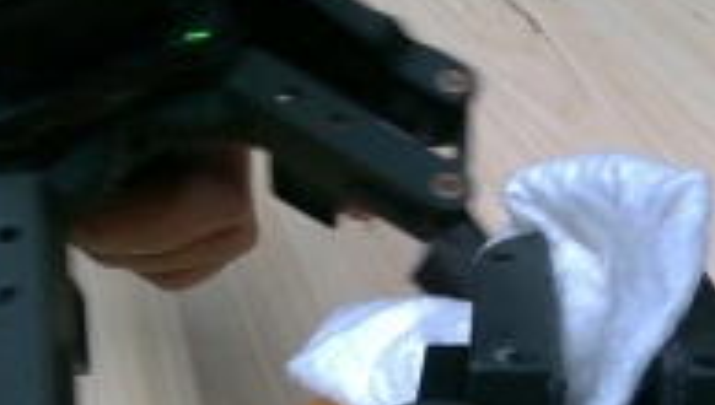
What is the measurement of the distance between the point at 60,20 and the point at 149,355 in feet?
0.55

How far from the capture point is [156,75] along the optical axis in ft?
0.49

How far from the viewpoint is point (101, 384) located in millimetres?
281

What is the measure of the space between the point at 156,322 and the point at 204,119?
0.16 m

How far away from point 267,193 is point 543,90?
0.13m

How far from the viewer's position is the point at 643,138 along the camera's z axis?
0.33 m

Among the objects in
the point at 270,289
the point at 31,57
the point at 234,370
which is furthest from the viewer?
the point at 270,289

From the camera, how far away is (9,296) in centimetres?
13.6

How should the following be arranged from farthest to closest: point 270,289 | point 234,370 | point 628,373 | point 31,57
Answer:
point 270,289
point 234,370
point 31,57
point 628,373

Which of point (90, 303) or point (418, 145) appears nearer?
point (418, 145)

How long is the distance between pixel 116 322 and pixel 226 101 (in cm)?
17.0

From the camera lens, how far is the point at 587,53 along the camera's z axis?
0.39 meters

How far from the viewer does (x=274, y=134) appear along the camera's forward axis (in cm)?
15.5

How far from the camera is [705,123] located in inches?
13.16

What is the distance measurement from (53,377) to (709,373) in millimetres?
99

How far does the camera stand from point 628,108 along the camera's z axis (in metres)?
0.35

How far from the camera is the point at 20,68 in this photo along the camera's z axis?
145mm

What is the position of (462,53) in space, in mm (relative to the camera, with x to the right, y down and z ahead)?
(53, -74, 398)

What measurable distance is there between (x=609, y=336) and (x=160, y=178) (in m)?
0.12

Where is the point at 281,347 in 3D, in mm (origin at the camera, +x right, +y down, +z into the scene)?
(-24, 50, 280)

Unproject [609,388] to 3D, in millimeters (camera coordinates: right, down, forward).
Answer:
(26, 19, 79)

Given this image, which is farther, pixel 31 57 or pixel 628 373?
pixel 31 57

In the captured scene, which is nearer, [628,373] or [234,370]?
[628,373]
